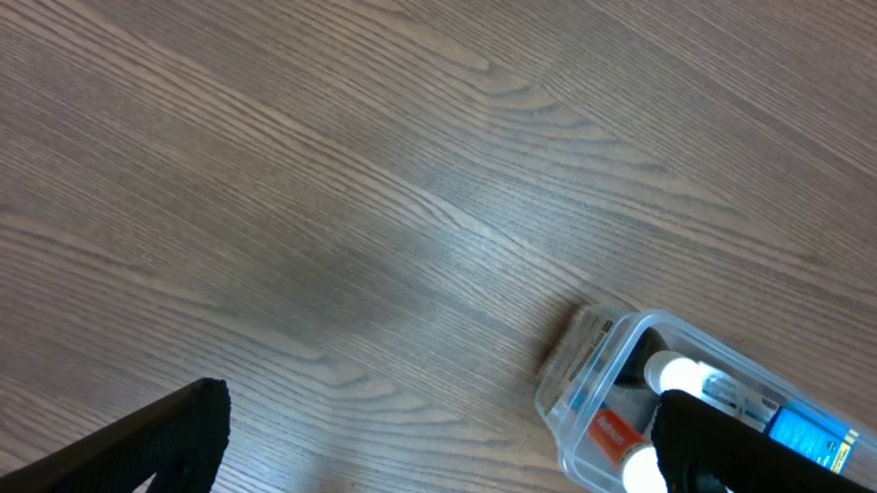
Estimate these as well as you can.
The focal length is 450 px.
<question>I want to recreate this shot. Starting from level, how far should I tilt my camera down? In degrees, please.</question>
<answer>83</answer>
